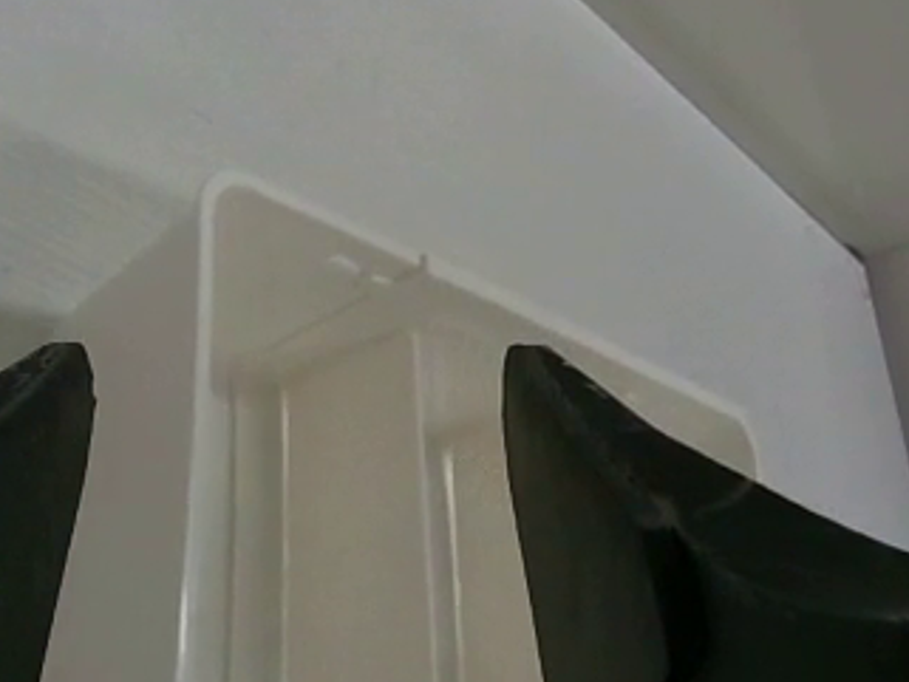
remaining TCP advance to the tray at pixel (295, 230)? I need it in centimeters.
11.3
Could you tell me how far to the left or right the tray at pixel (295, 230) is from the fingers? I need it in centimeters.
left: 1.0
